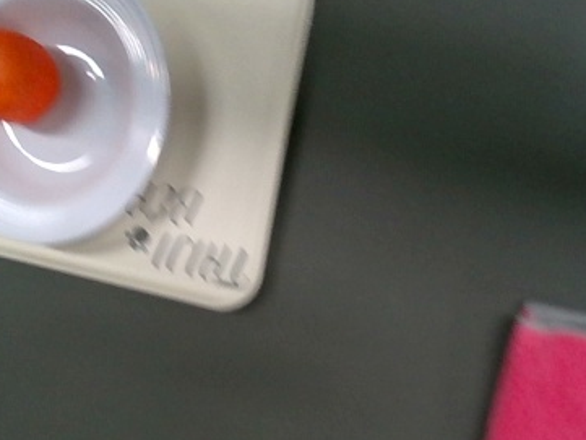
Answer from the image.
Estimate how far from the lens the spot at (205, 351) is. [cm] The depth is 50.0 centimeters.
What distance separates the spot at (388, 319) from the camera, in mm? I'd estimate 467 millimeters.
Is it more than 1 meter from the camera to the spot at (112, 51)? nope
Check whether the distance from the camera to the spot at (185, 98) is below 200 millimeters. nope
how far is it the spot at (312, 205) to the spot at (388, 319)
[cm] About 10.3 centimeters, straight-line.
